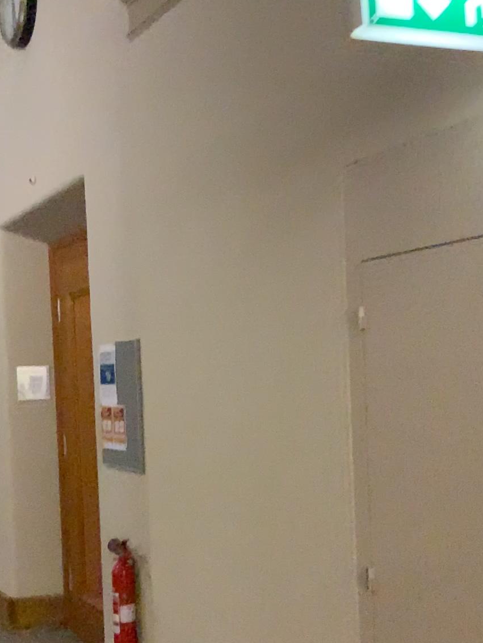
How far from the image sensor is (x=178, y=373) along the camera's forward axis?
3415 millimetres

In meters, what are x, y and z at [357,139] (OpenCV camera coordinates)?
(0.31, -0.49, 2.50)

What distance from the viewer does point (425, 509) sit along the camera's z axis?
226cm

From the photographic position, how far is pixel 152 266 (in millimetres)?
3627

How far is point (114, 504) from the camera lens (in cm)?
411

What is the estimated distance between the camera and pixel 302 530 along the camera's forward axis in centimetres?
272

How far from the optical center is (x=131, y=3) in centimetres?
364

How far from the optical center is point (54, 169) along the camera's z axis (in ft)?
16.4

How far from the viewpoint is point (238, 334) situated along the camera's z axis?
3.04 metres

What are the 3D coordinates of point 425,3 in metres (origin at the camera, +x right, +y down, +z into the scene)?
(0.35, -0.61, 1.81)

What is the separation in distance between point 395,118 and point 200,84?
1.10 metres

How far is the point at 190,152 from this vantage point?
3.32 m

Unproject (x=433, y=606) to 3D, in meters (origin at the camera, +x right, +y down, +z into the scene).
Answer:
(0.48, 0.71, 2.22)

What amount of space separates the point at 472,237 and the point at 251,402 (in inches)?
42.8

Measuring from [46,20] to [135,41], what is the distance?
1.49 m

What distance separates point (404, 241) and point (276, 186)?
0.62 meters
